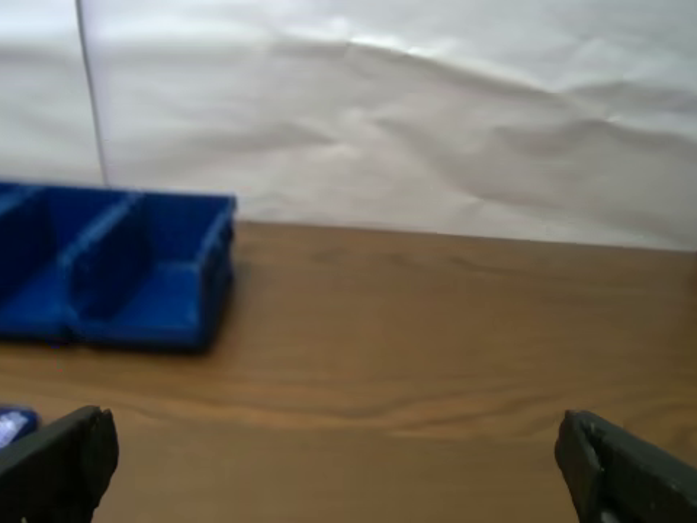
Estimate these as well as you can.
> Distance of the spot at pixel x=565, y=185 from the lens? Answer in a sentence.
That's 53.2 cm.
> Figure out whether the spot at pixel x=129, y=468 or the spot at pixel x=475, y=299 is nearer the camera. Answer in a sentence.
The spot at pixel x=129, y=468 is nearer.
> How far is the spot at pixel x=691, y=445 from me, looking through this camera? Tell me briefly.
About 31.9 cm from the camera.
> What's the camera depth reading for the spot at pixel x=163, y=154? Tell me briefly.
About 55.2 cm.
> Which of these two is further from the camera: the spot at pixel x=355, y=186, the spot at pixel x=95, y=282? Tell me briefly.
The spot at pixel x=355, y=186, by depth.
